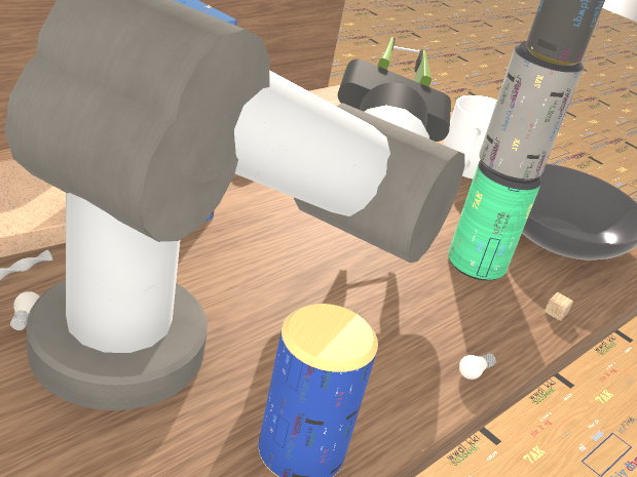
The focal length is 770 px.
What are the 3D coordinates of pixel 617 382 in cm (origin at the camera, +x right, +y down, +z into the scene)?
(75.6, 36.3, 191.4)

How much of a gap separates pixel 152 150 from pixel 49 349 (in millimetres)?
205

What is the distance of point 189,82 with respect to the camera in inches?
18.03

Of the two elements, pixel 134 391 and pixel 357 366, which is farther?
pixel 134 391

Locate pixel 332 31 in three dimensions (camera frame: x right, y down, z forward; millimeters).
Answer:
(24, -357, 1316)

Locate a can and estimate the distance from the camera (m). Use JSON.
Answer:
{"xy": [527, 115], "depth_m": 0.709}

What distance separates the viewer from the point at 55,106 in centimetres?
48.4

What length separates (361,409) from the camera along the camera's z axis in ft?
2.057

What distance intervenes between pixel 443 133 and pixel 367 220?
0.650ft

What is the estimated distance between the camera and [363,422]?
616mm

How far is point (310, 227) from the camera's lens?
33.05 inches

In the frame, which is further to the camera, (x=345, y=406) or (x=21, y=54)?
(x=21, y=54)

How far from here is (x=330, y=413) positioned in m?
0.511

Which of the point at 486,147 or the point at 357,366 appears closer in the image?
the point at 357,366

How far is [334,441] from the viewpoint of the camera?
0.531m

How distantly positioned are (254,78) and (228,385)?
252mm

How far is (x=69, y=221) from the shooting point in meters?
0.536

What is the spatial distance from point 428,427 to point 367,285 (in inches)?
7.28
